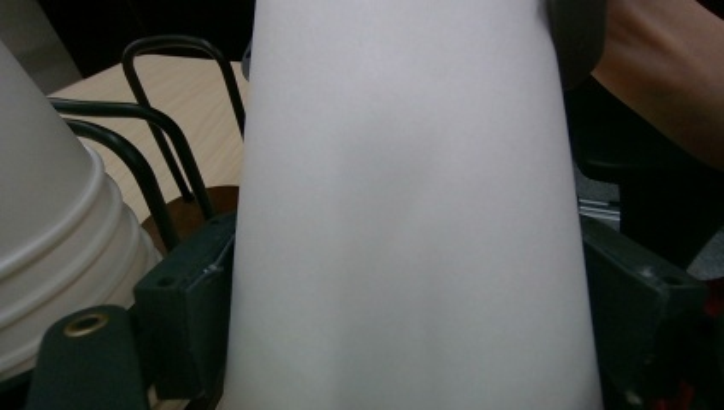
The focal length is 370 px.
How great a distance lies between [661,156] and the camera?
32.4 cm

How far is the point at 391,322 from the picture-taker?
5.9cm

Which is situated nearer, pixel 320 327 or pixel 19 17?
pixel 320 327

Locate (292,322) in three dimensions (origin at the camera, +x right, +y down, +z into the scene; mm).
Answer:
(-12, 20, 62)

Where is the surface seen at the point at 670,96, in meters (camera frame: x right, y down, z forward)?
(0.188, -0.066, 0.224)

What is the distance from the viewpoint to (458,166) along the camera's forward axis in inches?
2.41

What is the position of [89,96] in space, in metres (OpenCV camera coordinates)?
(-0.350, -0.140, 0.471)

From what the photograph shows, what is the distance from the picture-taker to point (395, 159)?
0.06 metres

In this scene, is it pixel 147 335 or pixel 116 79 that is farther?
pixel 116 79

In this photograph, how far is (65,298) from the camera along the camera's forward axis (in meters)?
0.11

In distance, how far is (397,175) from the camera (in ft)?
0.20

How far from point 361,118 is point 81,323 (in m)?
0.06

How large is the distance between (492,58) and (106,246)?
130mm

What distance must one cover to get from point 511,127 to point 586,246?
0.098ft

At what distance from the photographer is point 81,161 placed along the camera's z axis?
0.388 feet

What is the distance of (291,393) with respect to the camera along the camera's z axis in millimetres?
61

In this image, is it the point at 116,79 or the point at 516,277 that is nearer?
the point at 516,277

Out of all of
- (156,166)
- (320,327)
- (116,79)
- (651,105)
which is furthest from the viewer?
(116,79)

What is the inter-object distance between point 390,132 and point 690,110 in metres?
0.26

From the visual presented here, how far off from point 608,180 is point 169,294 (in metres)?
0.38

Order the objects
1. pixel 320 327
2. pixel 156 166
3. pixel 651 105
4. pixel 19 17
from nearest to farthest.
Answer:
pixel 320 327 < pixel 651 105 < pixel 156 166 < pixel 19 17

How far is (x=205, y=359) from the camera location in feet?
0.23

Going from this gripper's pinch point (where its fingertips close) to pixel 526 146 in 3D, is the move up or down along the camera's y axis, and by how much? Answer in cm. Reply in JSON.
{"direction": "up", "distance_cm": 1.8}

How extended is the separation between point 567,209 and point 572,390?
1.23 inches

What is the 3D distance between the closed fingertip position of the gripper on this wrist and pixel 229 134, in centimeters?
33.1

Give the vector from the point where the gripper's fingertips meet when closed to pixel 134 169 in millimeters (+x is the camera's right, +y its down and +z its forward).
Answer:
(-97, -21, 27)

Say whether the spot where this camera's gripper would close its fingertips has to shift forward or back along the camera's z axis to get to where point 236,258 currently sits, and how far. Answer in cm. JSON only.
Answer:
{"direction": "back", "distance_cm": 4.1}
